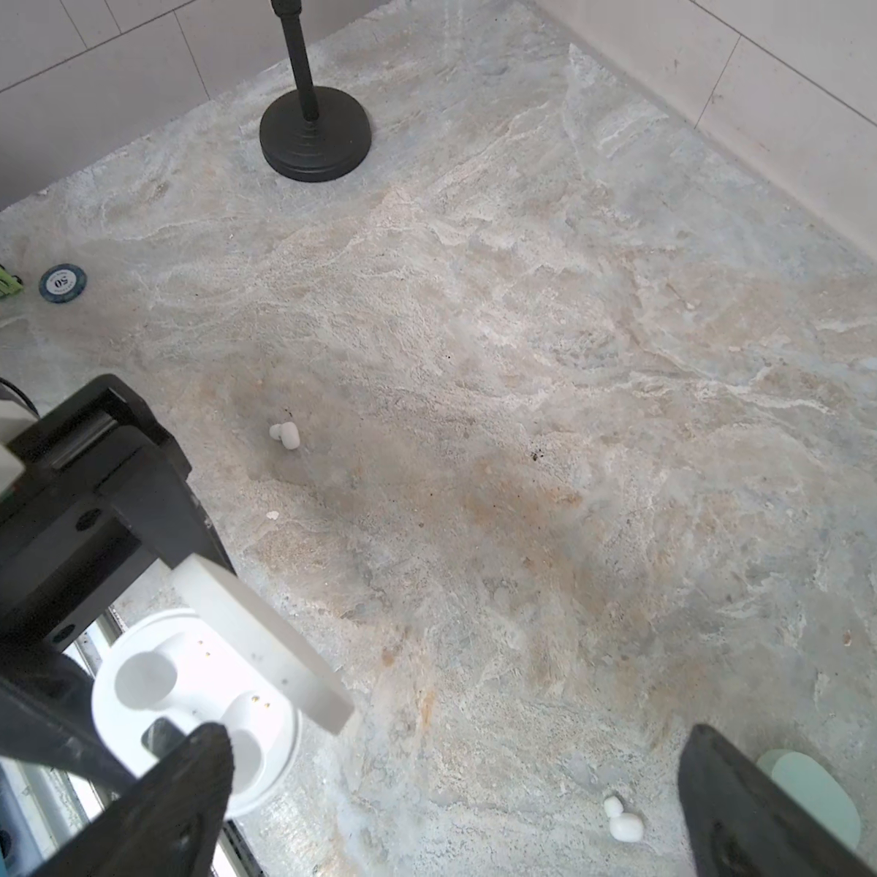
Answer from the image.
(1) From the camera's perspective on the wrist, up or down to point at the mint-green case located at <819, 790>?
Solution: In the camera picture, the vertical way to aim at the mint-green case located at <819, 790> is down.
(2) Is the mint-green case located at <819, 790> rightward of where the gripper currently is?
Solution: Yes.
